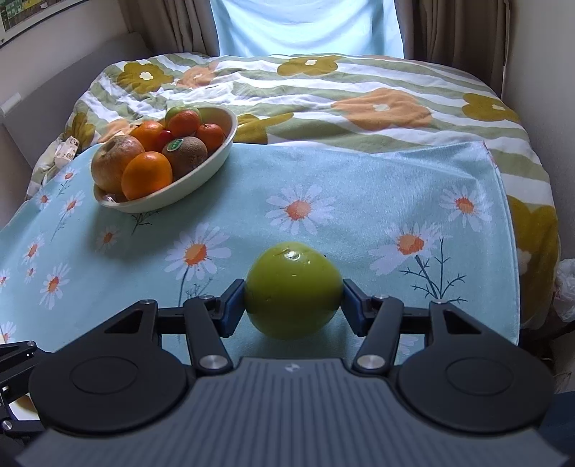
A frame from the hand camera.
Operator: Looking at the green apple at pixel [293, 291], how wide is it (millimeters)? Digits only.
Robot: 46
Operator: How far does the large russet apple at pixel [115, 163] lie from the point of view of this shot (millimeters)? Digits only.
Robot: 241
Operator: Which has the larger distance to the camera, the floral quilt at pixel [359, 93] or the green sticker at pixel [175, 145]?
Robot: floral quilt
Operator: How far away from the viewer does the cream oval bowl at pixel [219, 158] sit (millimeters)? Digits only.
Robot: 258
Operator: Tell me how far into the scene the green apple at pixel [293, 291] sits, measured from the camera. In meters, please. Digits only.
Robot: 0.114
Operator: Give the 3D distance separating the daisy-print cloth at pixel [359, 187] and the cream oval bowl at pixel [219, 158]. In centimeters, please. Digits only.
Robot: 14.0
